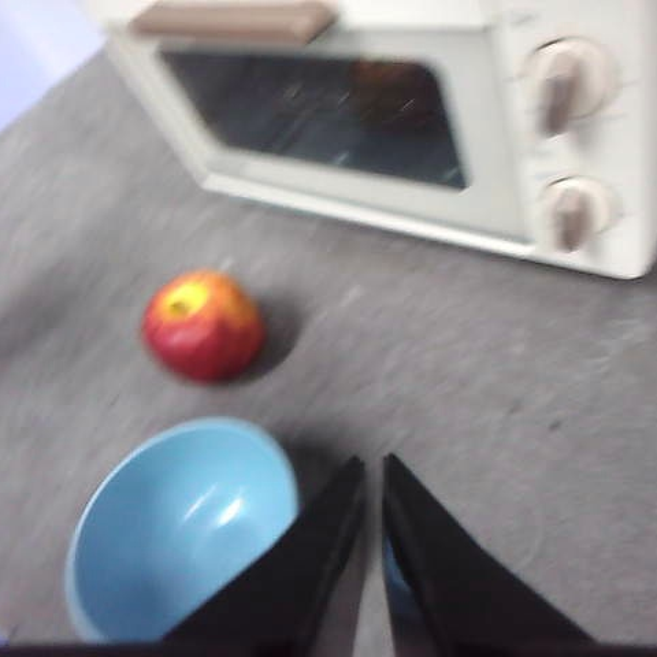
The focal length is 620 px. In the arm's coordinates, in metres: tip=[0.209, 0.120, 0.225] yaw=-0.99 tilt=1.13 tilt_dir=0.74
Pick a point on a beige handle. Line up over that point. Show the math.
Beige handle: pixel (292, 23)
Spot straight below the gripper: below the picture
Offset right in the picture ~ -0.040 m
Offset up in the picture ~ 0.240 m
Picture right, in the arm's axes = (cos(yaw), sin(yaw)) = (cos(-0.99), sin(-0.99)) = (0.549, -0.836)
Picture up, in the arm's axes = (-sin(yaw), cos(yaw)) = (0.836, 0.549)
Move = offset right * picture right + offset up * picture up = -0.040 * (0.549, -0.836) + 0.240 * (0.836, 0.549) = (0.179, 0.165) m
Goal = tip + move = (0.209, 0.120) + (0.179, 0.165) = (0.388, 0.285) m
Length of the move = sqrt(0.179**2 + 0.165**2) = 0.243 m
Lined up to begin with (within 0.02 m)? 0.243 >= 0.02, so no
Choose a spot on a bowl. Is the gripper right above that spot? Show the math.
Bowl: pixel (200, 500)
Spot straight below the gripper: below the picture
Offset right in the picture ~ -0.161 m
Offset up in the picture ~ 0.102 m
Picture right, in the arm's axes = (cos(yaw), sin(yaw)) = (cos(-0.99), sin(-0.99)) = (0.549, -0.836)
Picture up, in the arm's axes = (-sin(yaw), cos(yaw)) = (0.836, 0.549)
Move = offset right * picture right + offset up * picture up = -0.161 * (0.549, -0.836) + 0.102 * (0.836, 0.549) = (-0.003, 0.191) m
Goal = tip + move = (0.209, 0.120) + (-0.003, 0.191) = (0.206, 0.311) m
Length of the move = sqrt((-0.003)**2 + 0.191**2) = 0.191 m
Lined up (within 0.02 m)? 0.191 >= 0.02, so no
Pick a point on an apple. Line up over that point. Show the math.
Apple: pixel (203, 329)
Spot straight below the gripper: below the picture
Offset right in the picture ~ -0.153 m
Offset up in the picture ~ 0.192 m
Picture right, in the arm's axes = (cos(yaw), sin(yaw)) = (cos(-0.99), sin(-0.99)) = (0.549, -0.836)
Picture up, in the arm's axes = (-sin(yaw), cos(yaw)) = (0.836, 0.549)
Move = offset right * picture right + offset up * picture up = -0.153 * (0.549, -0.836) + 0.192 * (0.836, 0.549) = (0.077, 0.233) m
Goal = tip + move = (0.209, 0.120) + (0.077, 0.233) = (0.286, 0.353) m
Length of the move = sqrt(0.077**2 + 0.233**2) = 0.245 m
Lined up to begin with (within 0.02 m)? 0.245 >= 0.02, so no
